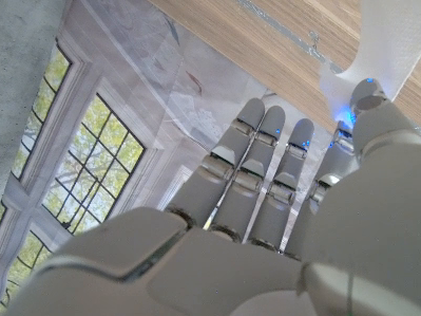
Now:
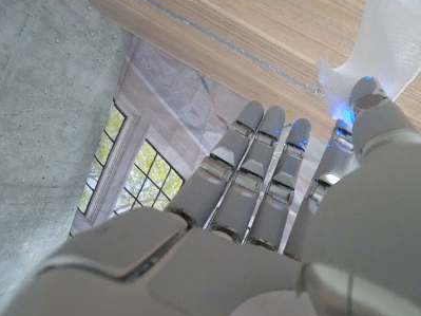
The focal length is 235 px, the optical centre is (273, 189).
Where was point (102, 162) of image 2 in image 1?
[41, 117]
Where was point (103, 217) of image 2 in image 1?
[43, 185]
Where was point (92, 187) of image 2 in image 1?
[28, 147]
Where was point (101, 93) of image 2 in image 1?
[42, 29]
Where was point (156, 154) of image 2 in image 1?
[110, 114]
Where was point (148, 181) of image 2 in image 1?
[99, 145]
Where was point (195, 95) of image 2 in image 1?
[162, 45]
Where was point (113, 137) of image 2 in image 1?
[55, 87]
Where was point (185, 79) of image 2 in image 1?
[149, 23]
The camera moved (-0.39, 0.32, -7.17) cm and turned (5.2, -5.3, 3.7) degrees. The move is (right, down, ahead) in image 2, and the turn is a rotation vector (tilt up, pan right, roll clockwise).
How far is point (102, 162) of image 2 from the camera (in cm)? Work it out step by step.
Same point in image 1: (41, 117)
Lens distortion: small, but non-square pixels can throw off triangulation
Depth ≈ 70.4 cm
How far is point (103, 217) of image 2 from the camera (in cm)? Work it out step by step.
Same point in image 1: (43, 185)
Lens distortion: small
With the camera's turn undone = (43, 185) rotated by (-5.2, 5.3, -3.7) degrees = (82, 219)
Shift in x = 82 - 103 = -21 px
Pixels from centre = 82 - 273 = -191 px
Depth = (focal length × move right - pixels from centre × move ahead) / shift = (235 × (-0.39) - (-191) × (-7.17)) / (-21) = (-91.65 - 1369.47) / (-21) = -1461.12 / (-21) = 69.6 cm
